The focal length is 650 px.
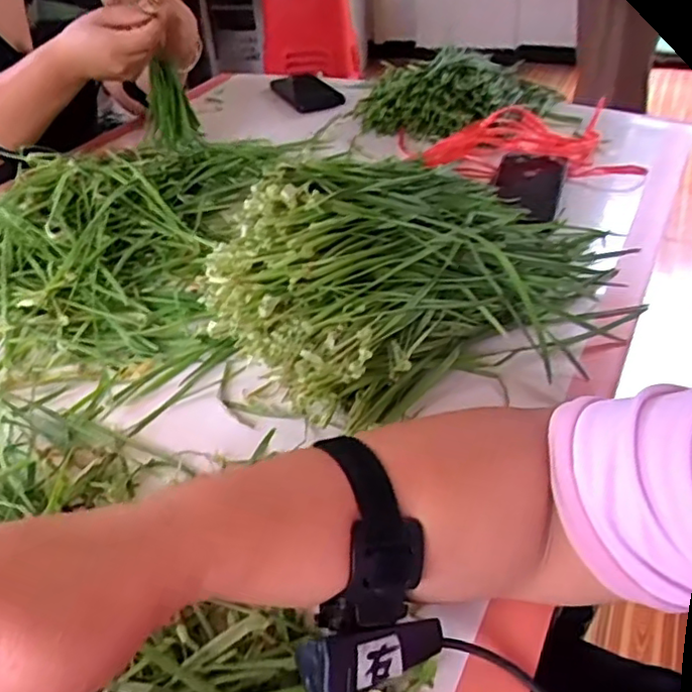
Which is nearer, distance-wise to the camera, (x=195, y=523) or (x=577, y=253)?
(x=195, y=523)

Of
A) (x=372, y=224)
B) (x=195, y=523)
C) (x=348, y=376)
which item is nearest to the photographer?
(x=195, y=523)

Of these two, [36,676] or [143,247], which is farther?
[143,247]

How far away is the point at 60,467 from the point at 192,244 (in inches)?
11.69

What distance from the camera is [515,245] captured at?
0.592m

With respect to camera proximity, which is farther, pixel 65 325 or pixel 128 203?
pixel 128 203

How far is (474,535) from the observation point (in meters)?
0.316

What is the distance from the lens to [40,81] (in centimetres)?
71.2

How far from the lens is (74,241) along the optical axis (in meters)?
0.642

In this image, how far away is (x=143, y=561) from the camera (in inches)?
9.10

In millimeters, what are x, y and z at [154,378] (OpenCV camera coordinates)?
(-158, 27, 533)

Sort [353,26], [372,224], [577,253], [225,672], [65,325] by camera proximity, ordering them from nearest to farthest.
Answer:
[225,672] < [372,224] < [65,325] < [577,253] < [353,26]

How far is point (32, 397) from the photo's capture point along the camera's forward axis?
52.0 cm

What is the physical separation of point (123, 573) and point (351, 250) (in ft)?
1.046

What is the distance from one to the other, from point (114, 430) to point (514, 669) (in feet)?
1.054

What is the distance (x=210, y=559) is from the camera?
0.249m

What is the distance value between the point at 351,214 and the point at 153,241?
11.07 inches

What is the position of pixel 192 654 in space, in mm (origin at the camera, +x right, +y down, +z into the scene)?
(-80, 160, 335)

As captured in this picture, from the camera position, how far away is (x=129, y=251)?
2.204 feet

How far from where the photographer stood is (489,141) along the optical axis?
784mm

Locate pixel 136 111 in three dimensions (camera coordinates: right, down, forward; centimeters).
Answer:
(-32.7, -36.7, 101.1)

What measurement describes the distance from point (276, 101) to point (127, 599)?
0.932 m

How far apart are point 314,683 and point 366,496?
90mm
